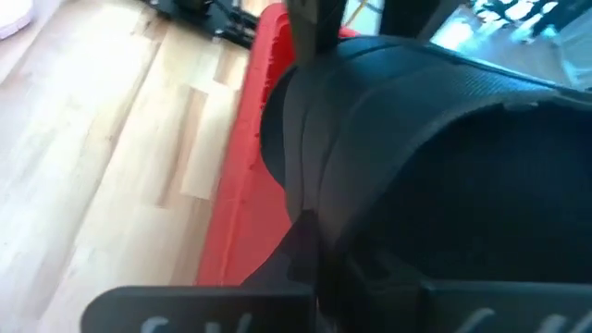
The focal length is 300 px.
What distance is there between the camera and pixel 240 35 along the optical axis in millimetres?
551

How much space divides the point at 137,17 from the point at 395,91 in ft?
1.750

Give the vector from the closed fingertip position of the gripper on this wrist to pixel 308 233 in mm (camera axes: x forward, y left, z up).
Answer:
(-25, 7, 0)

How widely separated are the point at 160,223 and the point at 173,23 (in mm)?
345

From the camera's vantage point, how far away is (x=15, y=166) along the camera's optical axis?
0.334 metres

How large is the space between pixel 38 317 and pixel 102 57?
337 mm

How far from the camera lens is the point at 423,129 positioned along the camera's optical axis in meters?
0.074

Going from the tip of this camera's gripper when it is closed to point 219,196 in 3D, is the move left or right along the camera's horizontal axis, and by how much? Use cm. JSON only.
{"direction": "left", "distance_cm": 6.5}

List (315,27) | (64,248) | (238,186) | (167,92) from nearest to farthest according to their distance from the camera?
1. (315,27)
2. (238,186)
3. (64,248)
4. (167,92)

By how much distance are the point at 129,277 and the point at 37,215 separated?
119mm

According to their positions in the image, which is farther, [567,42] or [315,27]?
[567,42]

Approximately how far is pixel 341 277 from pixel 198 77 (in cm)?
48.2

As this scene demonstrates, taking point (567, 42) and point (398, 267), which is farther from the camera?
point (567, 42)

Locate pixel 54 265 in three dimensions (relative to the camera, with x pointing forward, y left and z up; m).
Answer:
(0.315, 0.255, -0.103)

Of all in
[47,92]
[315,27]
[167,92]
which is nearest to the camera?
[315,27]

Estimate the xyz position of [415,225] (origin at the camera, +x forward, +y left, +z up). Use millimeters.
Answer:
(131, -53, -25)

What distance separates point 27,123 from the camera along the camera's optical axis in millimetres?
356

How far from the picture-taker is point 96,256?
13.17 inches

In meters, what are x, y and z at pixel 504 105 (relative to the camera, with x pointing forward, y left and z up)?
(0.076, -0.054, 0.016)

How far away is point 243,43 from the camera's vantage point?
0.557 metres

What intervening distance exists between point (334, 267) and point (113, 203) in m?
0.366

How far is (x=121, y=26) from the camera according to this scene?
18.20 inches

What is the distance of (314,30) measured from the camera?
0.383 feet

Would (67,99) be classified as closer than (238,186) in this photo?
No

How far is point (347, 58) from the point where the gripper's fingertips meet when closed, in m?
0.061

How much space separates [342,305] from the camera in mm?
76

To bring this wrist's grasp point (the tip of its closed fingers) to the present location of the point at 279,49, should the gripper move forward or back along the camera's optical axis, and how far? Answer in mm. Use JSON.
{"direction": "forward", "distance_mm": 257}
